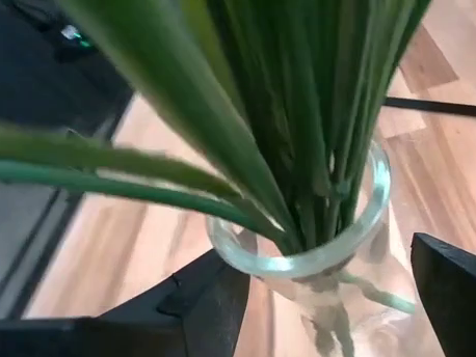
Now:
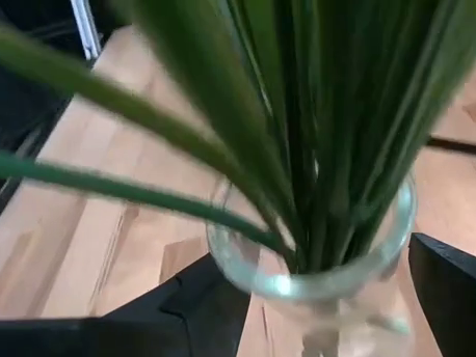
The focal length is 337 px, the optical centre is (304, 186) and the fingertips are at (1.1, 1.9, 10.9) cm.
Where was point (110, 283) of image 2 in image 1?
[181, 248]
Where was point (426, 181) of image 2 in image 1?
out of view
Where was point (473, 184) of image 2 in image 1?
out of view
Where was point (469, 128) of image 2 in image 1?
out of view
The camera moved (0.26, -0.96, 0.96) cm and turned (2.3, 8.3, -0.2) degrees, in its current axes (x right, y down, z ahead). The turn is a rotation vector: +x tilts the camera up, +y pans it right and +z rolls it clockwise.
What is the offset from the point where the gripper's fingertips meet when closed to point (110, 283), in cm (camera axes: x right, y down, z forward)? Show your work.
In image 1: (181, 248)
Lens distortion: small
With the camera's turn undone = (181, 248) rotated by (-2.3, -8.3, 0.2) degrees = (121, 266)
Parallax in y = 266 - 283 = -17 px
Pixels from centre = 266 - 186 = 80 px
Depth = (focal length * move down - pixels from centre * move ahead) / parallax = (337 * (-0.96) - 80 * 0.96) / (-17) = (-323.52 - 76.8) / (-17) = -400.32 / (-17) = 23.5 cm
Right of the camera ≈ -13.7 cm
Down from the camera ≈ 6.9 cm
From the fingertips = (right, down, depth) - fingertips = (-13.7, 6.9, 23.5) - (1.1, 1.9, 10.9) = (-14.8, 5.0, 12.6) cm
Between the fingers? no
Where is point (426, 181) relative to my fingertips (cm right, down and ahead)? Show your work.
In image 1: out of view, so can't triangulate
Estimated depth ≈ 24.7 cm
Right of the camera = (x - centre x) * depth / focal length = (426 - 304) * 24.7 / 337 = 8.9 cm
Down from the camera = (y - centre y) * depth / focal length = (181 - 186) * 24.7 / 337 = -0.4 cm
From the fingertips = (right, down, depth) - fingertips = (8.9, -0.4, 24.7) - (1.1, 1.9, 10.9) = (7.8, -2.3, 13.8) cm
Between the fingers? no
